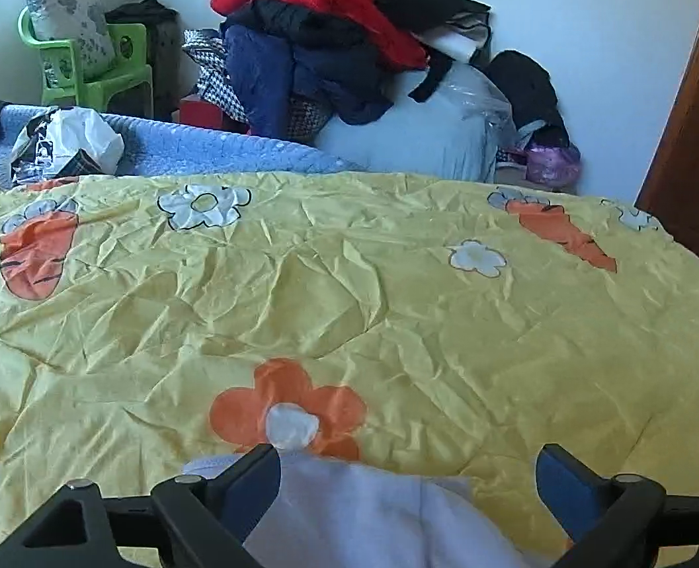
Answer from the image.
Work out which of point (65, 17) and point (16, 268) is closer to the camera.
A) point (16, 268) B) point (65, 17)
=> A)
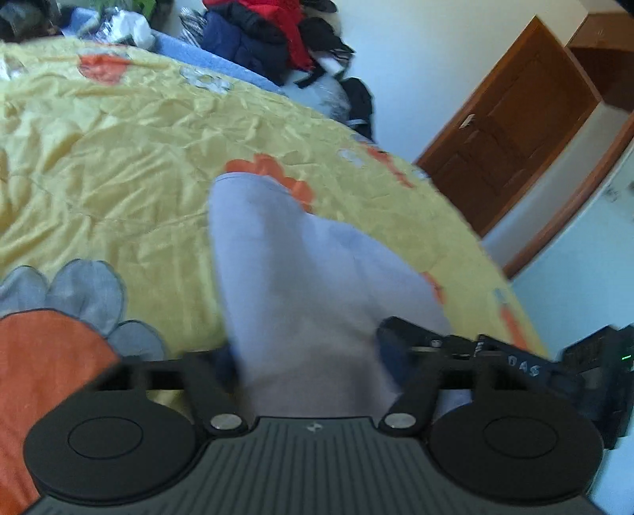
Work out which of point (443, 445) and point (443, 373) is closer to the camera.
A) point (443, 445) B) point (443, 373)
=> A)
